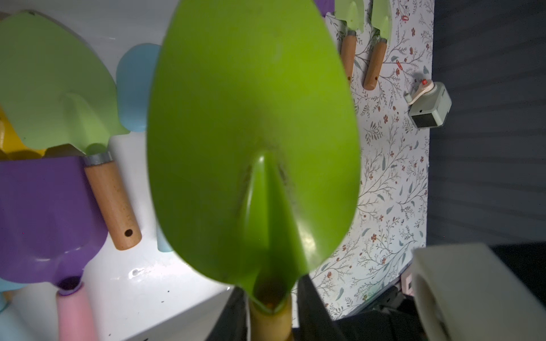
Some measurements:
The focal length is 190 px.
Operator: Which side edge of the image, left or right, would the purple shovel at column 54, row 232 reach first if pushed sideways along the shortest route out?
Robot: Left
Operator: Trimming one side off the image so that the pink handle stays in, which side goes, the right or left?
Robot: Right
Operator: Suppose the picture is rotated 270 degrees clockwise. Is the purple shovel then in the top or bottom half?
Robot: Bottom
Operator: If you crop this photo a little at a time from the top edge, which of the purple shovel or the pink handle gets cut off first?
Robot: The purple shovel
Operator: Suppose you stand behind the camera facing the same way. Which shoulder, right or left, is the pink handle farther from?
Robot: Right
